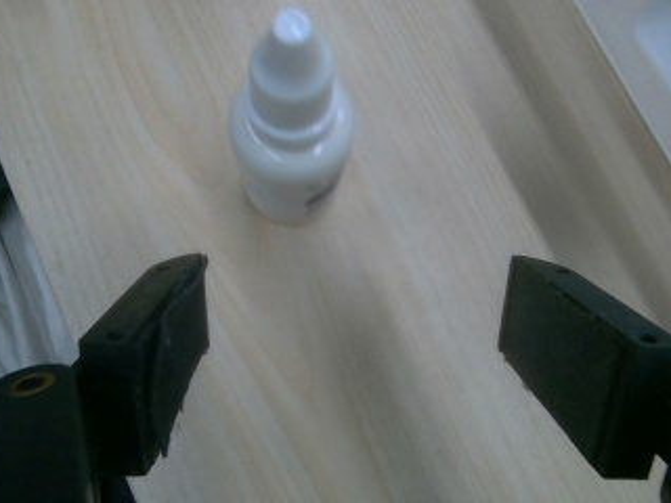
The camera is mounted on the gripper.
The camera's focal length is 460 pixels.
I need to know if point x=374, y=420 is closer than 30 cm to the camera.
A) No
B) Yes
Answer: B)
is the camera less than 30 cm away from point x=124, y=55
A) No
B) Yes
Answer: B)
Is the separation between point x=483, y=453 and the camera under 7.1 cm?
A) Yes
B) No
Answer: B)
